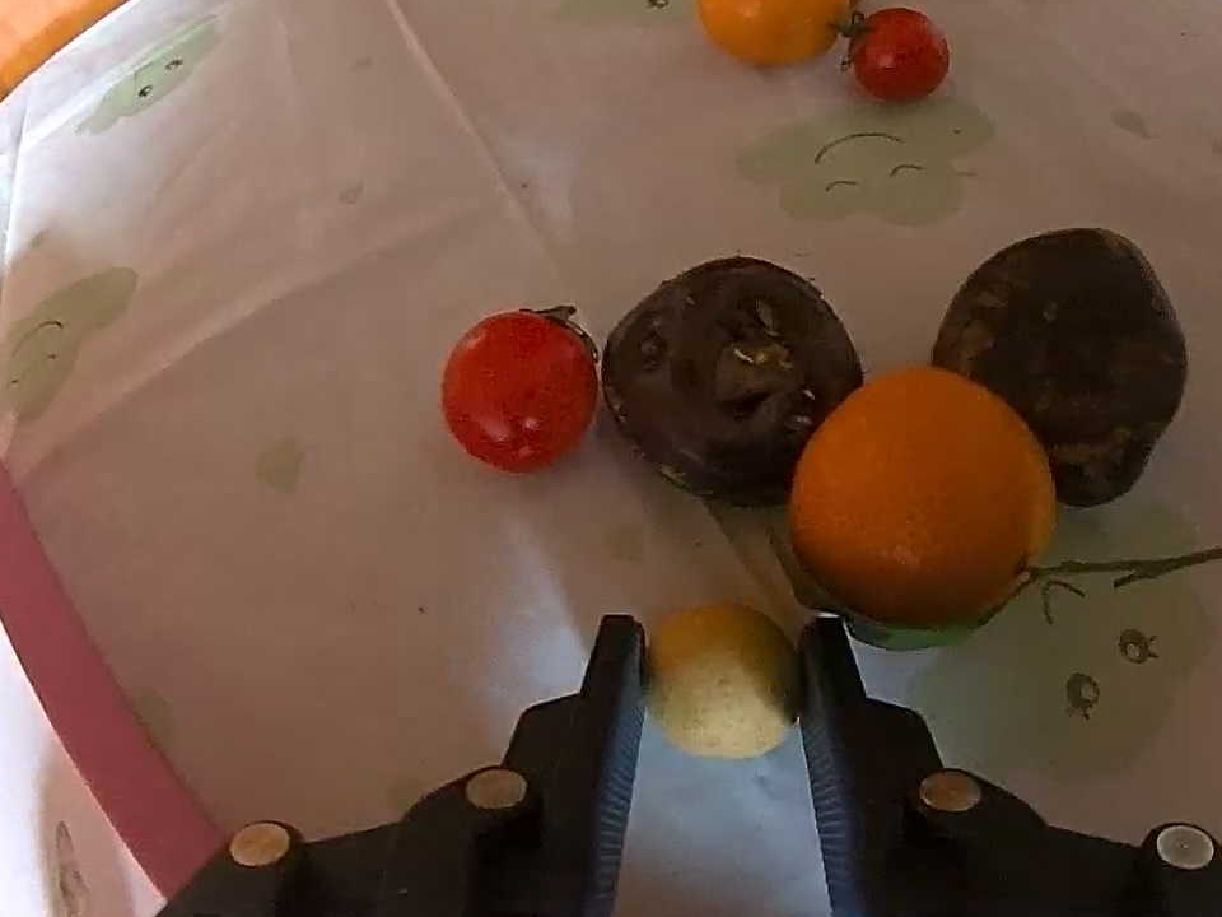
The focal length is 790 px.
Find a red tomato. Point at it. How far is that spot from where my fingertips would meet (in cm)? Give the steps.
Where the fingertips would meet: at (715, 639), depth: about 13.1 cm
Red tomato: at (521, 369), depth: about 12.8 cm
Forward = object depth - fingertip depth = 12.8 - 13.1 = -0.3 cm
Right of the fingertips: about -3.2 cm
Down from the fingertips: about -4.6 cm
Total distance = sqrt(forward^2 + right^2 + down^2) = sqrt((-0.3)^2 + (-3.2)^2 + (-4.6)^2) = 5.6 cm
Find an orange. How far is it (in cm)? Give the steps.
Location: (924, 490)
Opposite edges: (817, 428), (1021, 572)
Size in pixels = sqrt((1021 - 817)^2 + (572 - 428)^2) = 250 px
Physical size: about 3.5 cm
Depth = focal length * physical size / size in pixels = 790 * 3.5 / 250 = 11.1 cm
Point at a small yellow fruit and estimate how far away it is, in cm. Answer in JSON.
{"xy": [719, 662], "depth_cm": 10.5}
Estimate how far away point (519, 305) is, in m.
0.158
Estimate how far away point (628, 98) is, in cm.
18.7
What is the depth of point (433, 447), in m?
0.143
